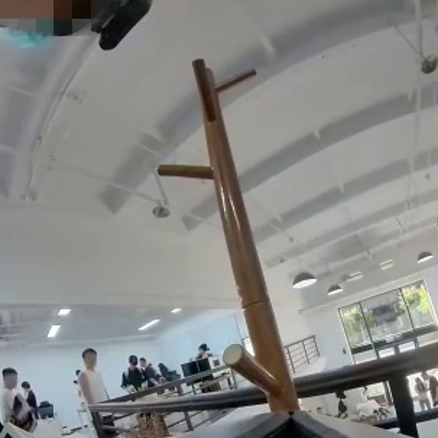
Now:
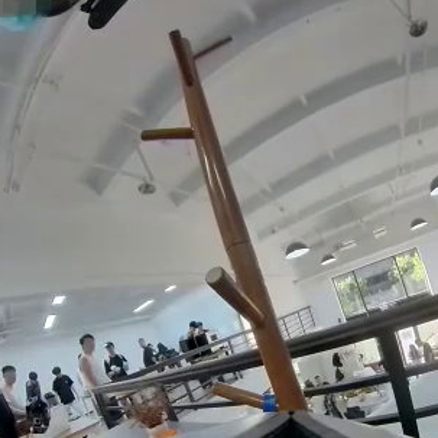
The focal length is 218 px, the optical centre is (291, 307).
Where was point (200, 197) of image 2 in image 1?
[212, 223]
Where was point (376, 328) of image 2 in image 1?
[386, 372]
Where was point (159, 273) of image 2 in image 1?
[167, 295]
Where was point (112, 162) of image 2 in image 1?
[128, 183]
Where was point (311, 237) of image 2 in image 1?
[319, 268]
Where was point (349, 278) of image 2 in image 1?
[354, 308]
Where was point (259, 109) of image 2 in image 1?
[274, 141]
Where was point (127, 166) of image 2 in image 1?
[144, 189]
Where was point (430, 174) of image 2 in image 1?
[437, 207]
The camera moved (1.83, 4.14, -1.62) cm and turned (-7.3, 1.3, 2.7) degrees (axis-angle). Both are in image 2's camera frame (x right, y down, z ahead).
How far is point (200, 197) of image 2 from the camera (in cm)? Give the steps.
In image 1: (212, 223)
Lens distortion: too large to triangulate
Estimated depth ≈ 375.4 cm
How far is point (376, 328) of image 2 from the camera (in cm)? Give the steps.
In image 1: (386, 372)
Lens distortion: too large to triangulate
Estimated depth ≈ 72.6 cm
